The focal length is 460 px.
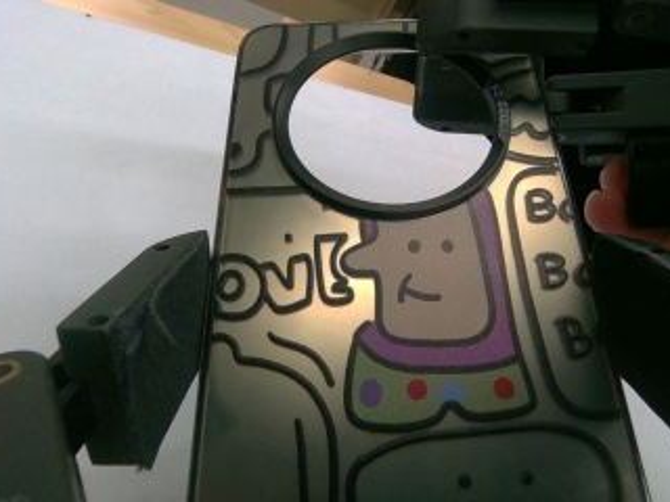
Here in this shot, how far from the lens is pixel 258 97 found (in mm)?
113

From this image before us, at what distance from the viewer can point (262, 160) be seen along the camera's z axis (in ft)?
0.34

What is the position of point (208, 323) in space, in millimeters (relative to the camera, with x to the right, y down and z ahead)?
(-26, 15, 93)

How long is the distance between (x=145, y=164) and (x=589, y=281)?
0.19 m

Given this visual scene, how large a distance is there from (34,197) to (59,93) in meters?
0.07

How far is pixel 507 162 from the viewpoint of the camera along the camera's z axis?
102mm

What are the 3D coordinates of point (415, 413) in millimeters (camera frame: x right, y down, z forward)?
(15, 30, 83)

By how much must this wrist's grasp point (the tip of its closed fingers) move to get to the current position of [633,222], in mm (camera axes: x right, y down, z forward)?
(91, -12, 44)

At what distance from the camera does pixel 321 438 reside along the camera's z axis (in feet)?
0.27

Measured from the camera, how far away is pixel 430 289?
92mm

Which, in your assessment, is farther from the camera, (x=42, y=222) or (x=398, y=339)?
(x=42, y=222)

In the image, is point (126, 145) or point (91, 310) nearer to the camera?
point (91, 310)

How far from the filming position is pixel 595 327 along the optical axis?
85 mm

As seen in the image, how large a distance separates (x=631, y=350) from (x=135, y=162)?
205mm

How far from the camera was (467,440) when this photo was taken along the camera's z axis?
8.0cm

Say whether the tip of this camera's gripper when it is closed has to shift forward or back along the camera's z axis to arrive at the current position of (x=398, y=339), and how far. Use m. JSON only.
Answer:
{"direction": "back", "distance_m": 0.023}

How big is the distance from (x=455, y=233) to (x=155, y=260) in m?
0.06

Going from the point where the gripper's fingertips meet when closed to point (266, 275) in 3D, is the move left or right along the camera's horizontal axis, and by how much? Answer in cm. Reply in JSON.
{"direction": "left", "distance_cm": 2.8}

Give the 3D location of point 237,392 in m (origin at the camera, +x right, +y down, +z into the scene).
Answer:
(-0.018, 0.027, 0.087)

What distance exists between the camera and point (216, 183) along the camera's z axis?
9.10 inches

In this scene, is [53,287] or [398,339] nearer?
[398,339]

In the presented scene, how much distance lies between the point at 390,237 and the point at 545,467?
5.1cm

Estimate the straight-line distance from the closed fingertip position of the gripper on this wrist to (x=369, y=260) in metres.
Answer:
0.02

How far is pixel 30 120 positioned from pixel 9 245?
71 mm

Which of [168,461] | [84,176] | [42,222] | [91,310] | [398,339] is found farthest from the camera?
[84,176]

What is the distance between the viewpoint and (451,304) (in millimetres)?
90

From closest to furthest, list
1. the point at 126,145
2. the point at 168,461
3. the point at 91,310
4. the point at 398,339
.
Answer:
the point at 91,310
the point at 398,339
the point at 168,461
the point at 126,145
